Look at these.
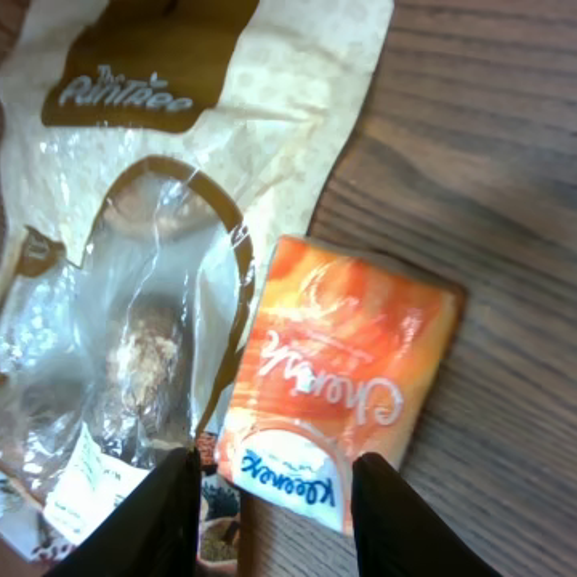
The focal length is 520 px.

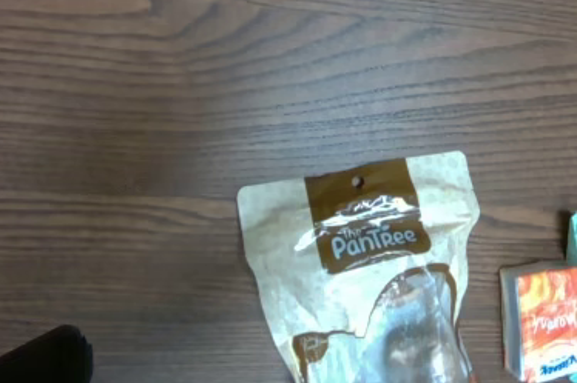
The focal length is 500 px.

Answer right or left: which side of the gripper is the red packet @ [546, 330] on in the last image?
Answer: right
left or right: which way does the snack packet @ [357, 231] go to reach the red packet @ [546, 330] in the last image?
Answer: right
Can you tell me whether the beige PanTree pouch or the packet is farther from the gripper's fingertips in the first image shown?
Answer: the beige PanTree pouch
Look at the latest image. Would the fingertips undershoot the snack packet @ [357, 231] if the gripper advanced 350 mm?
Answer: no
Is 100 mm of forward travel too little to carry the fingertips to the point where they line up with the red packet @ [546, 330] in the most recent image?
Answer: yes
